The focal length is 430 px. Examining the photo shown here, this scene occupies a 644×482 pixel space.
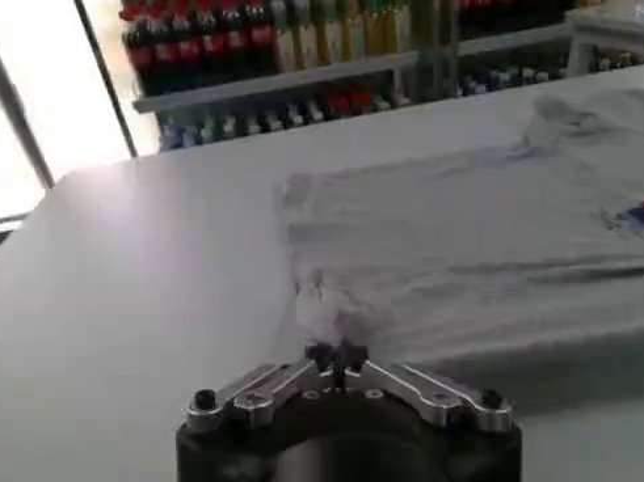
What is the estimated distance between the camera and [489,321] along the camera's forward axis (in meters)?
0.258

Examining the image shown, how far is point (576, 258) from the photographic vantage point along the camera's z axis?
30.9 centimetres

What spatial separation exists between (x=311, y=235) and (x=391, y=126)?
0.295 m

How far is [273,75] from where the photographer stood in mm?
1311

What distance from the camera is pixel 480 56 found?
1.583 metres

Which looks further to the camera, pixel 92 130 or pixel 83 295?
pixel 92 130

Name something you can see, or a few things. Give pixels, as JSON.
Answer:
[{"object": "cloth", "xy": [320, 308]}]

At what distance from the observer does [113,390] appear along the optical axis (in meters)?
0.271

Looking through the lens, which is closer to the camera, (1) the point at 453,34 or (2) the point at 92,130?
(1) the point at 453,34

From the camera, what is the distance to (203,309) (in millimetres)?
328

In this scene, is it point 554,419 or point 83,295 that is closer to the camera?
point 554,419

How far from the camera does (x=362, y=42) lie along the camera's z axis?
1328mm

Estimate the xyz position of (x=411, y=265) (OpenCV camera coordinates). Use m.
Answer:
(0.068, 0.019, 0.333)

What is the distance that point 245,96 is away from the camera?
155.2 centimetres

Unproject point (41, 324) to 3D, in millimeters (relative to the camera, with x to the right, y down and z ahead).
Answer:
(-226, 67, 337)

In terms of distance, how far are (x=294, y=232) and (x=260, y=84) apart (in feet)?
3.409

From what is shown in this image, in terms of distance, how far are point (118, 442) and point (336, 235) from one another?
0.229m

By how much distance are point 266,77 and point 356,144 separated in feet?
2.756
